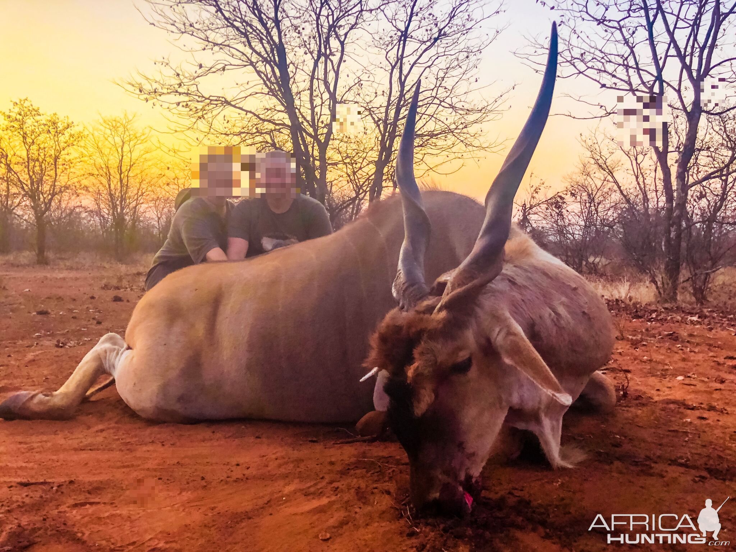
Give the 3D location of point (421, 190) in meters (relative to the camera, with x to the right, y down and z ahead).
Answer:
(0.36, -0.57, 3.40)

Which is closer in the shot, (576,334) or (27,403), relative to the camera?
(576,334)

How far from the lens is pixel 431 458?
1.88 m

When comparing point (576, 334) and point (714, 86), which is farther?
point (714, 86)

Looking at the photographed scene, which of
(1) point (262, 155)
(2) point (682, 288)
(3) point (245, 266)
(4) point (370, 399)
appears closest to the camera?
(4) point (370, 399)

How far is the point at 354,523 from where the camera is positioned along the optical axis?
194 centimetres

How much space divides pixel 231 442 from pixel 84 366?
1.54 meters

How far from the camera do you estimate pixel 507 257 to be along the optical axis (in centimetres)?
264

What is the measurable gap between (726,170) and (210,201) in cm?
868

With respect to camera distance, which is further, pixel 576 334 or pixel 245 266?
pixel 245 266

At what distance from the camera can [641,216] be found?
36.2 feet

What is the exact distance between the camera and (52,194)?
22422mm

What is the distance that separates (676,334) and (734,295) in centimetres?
506

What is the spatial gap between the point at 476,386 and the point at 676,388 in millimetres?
2533

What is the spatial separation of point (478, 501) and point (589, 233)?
35.3 ft

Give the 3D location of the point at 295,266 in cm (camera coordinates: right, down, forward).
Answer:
(-49, -6, 348)

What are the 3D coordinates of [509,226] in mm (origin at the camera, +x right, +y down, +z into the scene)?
(608, -212, 2217)

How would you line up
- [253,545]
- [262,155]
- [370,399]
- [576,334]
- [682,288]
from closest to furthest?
[253,545], [576,334], [370,399], [262,155], [682,288]

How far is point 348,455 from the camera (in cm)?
267

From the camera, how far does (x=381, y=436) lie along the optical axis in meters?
2.91

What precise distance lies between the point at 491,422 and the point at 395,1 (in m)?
11.0

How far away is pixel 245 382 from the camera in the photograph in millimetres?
3301

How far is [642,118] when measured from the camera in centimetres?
902
